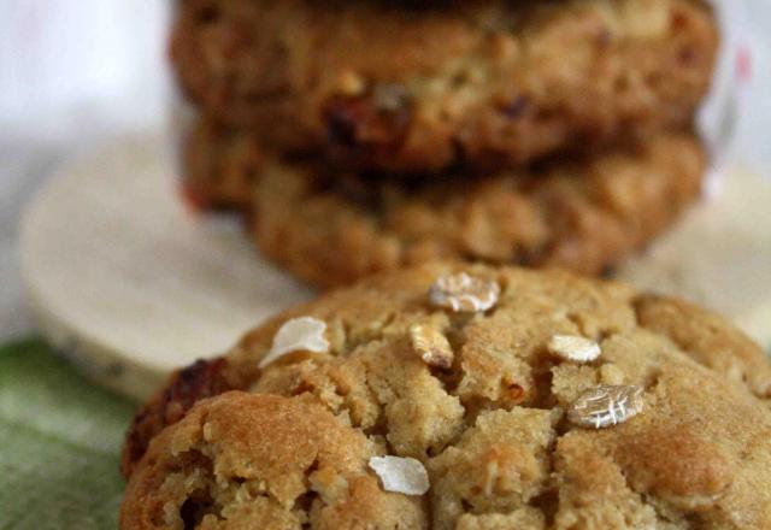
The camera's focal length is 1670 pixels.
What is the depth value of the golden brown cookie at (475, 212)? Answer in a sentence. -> The image puts the golden brown cookie at (475, 212) at a depth of 22.5 cm.
